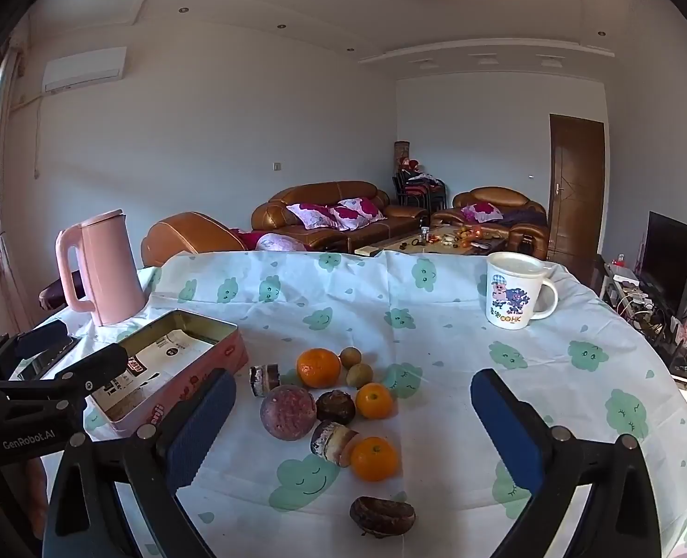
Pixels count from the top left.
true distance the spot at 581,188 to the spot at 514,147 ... 118.0 centimetres
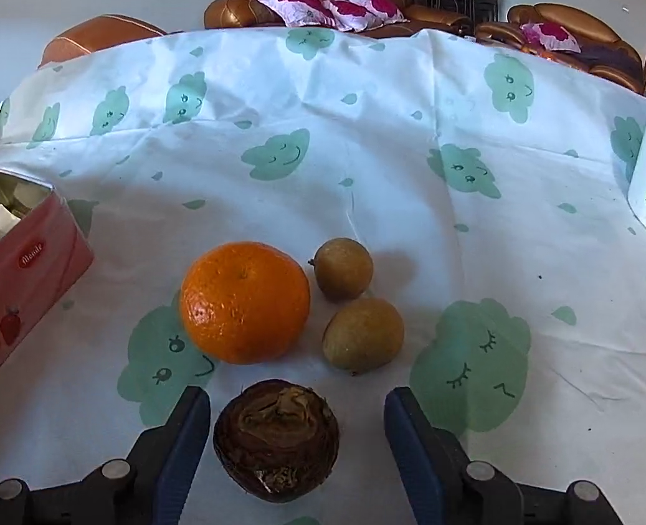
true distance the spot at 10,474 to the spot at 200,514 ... 8.6 centimetres
